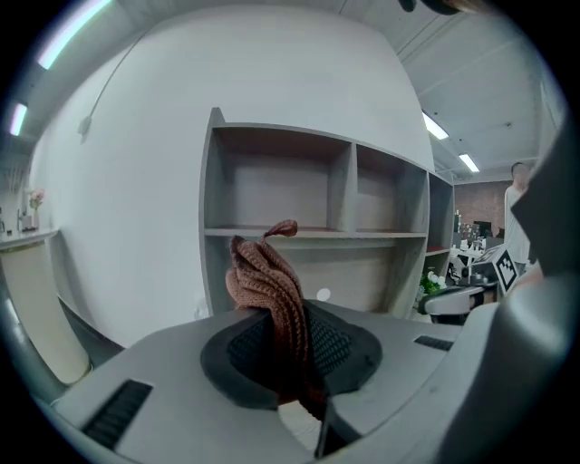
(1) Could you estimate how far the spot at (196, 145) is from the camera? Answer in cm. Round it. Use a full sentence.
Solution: The spot at (196, 145) has a depth from the camera of 33 centimeters.
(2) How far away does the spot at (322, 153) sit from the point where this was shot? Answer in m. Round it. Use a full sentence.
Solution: The distance between the lens and the spot at (322, 153) is 0.33 meters.
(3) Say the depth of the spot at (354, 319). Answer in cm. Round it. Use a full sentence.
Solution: The spot at (354, 319) sits 7 centimeters from the camera.
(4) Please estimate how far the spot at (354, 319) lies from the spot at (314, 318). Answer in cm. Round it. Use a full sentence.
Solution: In the real scene, the spot at (354, 319) and the spot at (314, 318) are separated by 3 centimeters, point to point.
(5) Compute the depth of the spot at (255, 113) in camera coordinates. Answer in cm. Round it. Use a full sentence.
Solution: Measured from the camera, the spot at (255, 113) is 35 centimeters away.
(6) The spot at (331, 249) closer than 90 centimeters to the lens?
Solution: Yes
